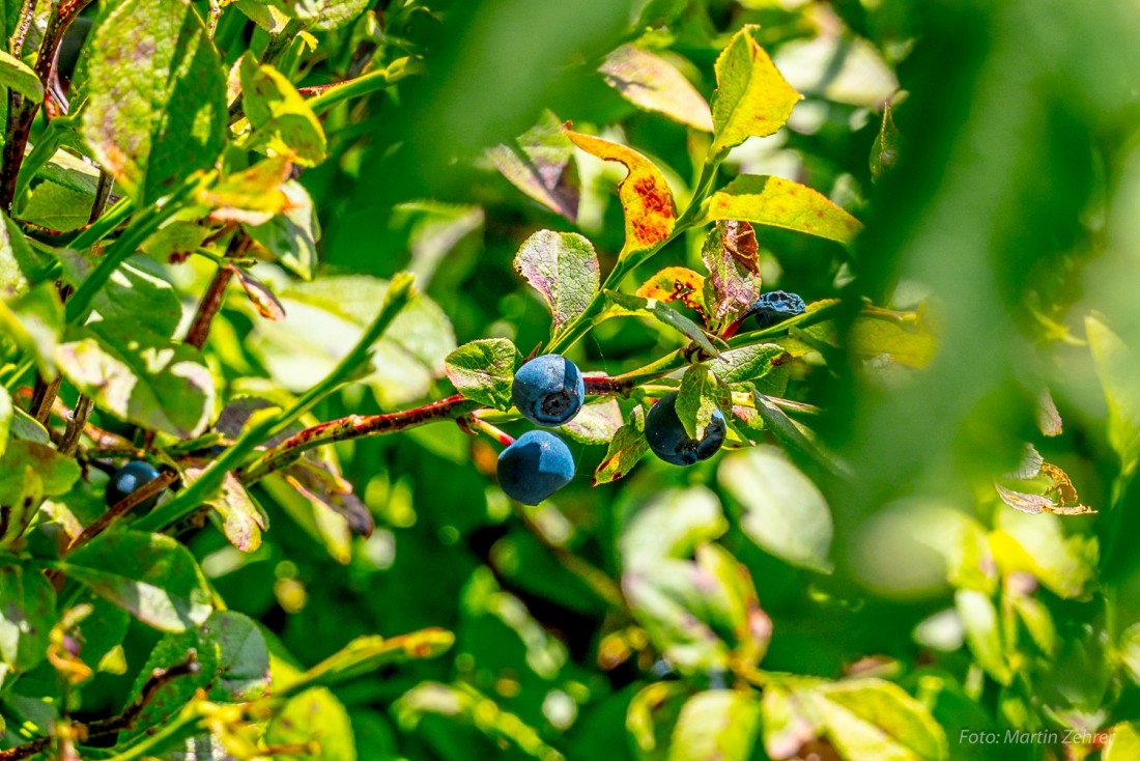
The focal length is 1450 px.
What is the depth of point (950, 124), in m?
0.091
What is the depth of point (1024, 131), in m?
0.090
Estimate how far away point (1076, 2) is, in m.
0.093
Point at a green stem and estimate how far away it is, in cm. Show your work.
Location: (282, 419)
Edge pixels: (138, 529), (411, 280)
Span in the image = sqrt((411 - 138)**2 + (529 - 280)**2) = 369 px
Physical span ~ 3.2 cm
Distance from the camera = focal length * physical span / span in the image = 1450 * 3.2 / 369 = 12.6 cm
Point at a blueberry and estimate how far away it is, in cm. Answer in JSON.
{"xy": [535, 467], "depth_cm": 15.8}
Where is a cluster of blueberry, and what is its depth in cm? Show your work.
Location: (567, 396)
Edge pixels: (499, 460), (804, 309)
Span in the image = sqrt((804 - 499)**2 + (460 - 309)**2) = 340 px
Physical span ~ 3.4 cm
Distance from the camera = focal length * physical span / span in the image = 1450 * 3.4 / 340 = 14.5 cm
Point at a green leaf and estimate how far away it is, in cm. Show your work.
Location: (781, 207)
Edge pixels: (713, 194), (862, 225)
Span in the image = sqrt((862 - 713)**2 + (225 - 194)**2) = 152 px
Physical span ~ 1.4 cm
Distance from the camera = focal length * physical span / span in the image = 1450 * 1.4 / 152 = 13.4 cm
